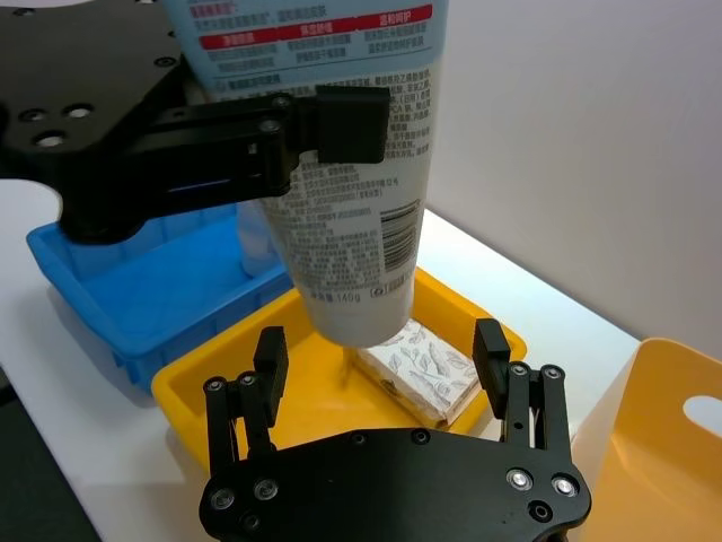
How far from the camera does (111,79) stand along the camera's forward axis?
0.364 feet

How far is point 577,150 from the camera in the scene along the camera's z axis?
442mm

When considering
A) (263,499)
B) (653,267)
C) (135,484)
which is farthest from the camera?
(653,267)

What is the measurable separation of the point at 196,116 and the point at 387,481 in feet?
0.31

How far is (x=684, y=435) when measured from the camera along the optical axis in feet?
1.17

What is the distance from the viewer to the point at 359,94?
0.367 feet

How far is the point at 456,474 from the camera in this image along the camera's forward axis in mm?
93

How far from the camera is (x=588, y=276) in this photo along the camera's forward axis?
49.9 centimetres

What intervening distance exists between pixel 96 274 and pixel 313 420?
266 mm

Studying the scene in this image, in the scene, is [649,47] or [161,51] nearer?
[161,51]

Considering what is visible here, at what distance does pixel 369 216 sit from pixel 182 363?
231 millimetres

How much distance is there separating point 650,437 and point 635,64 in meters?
0.32

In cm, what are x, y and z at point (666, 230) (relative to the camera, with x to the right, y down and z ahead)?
(28.8, -3.8, 41.7)

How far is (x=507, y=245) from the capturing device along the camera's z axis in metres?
0.56

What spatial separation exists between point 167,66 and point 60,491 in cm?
107.6

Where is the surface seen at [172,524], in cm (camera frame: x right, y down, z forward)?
(-12.9, 17.1, 29.6)

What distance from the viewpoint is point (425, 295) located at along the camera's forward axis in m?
0.40

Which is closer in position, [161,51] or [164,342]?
[161,51]

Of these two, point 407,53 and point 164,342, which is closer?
point 407,53

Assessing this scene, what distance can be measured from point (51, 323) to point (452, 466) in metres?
0.42

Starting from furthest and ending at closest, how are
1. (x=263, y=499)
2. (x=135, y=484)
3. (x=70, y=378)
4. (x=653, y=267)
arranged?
(x=653, y=267) > (x=70, y=378) > (x=135, y=484) > (x=263, y=499)

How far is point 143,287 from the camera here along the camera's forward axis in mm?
435

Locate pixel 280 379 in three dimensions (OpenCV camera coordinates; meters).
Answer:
(-0.027, 0.036, 0.147)
